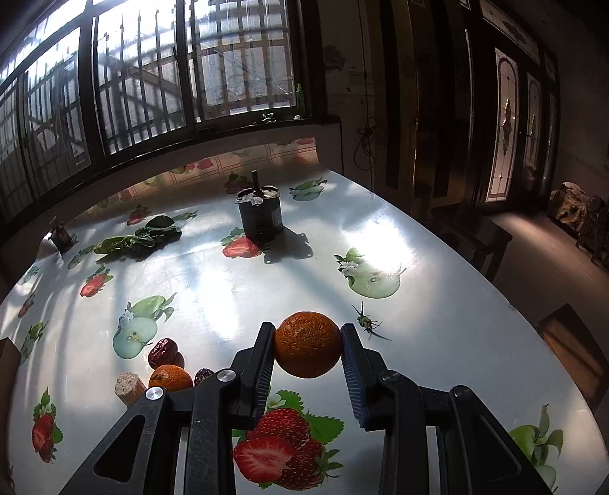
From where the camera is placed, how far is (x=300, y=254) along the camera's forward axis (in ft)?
0.955

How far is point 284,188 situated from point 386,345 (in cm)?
39.0

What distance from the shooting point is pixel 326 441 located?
114mm

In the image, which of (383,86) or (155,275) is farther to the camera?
(383,86)

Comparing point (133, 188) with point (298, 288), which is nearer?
point (298, 288)

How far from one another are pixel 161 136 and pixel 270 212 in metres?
1.174

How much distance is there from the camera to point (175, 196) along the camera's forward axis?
520 mm

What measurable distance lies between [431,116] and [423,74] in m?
0.215

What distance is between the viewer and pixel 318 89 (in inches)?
42.04

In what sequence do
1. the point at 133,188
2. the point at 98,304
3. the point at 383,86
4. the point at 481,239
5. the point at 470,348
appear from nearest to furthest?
the point at 470,348, the point at 98,304, the point at 133,188, the point at 481,239, the point at 383,86

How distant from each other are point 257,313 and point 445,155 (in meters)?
1.265

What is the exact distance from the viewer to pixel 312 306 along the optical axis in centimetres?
21.7

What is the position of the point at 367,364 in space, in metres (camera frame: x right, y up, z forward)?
(0.023, -0.043, 0.080)

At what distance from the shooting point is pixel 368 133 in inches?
48.67

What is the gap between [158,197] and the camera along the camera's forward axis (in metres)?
0.519

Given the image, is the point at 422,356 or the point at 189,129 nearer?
the point at 422,356

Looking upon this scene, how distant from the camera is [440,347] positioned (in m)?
0.154

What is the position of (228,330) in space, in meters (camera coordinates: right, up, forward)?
(-0.068, -0.073, 0.200)

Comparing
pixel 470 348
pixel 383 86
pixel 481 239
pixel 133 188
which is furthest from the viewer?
pixel 383 86

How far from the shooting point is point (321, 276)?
0.253m

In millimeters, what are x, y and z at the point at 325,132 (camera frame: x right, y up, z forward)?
(112, 609, 1187)

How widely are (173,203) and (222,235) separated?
25.9cm

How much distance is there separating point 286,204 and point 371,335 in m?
0.297
